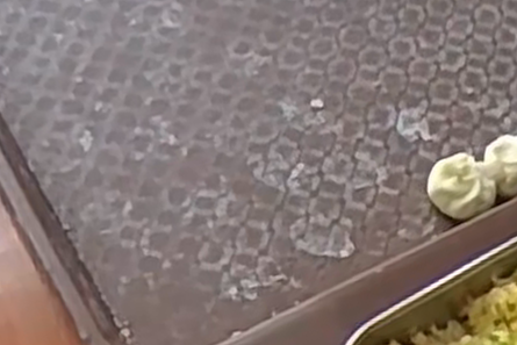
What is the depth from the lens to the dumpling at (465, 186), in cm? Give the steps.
Edge pixels: (430, 200), (490, 170)
Physical size across the line of sight ≈ 2.5 cm
Size in pixels = √((490 - 430)² + (200 - 170)²) = 67 px
Focal length ≈ 930 px
Distance = focal length · physical size / size in pixels = 930 · 2.5 / 67 = 34.7 cm
